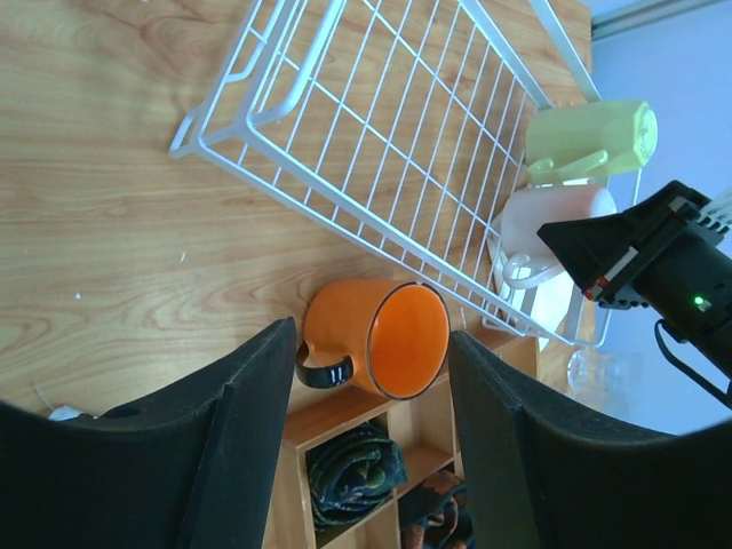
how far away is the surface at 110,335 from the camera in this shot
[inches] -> 10.6 inches
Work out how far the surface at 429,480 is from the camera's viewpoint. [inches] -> 16.4 inches
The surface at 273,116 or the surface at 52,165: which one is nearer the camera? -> The surface at 273,116
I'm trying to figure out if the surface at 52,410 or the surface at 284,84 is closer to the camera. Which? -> The surface at 52,410
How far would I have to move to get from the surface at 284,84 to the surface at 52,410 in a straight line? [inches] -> 10.5 inches
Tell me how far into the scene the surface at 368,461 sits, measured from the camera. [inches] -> 13.3 inches
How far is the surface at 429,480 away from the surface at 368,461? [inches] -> 4.3 inches
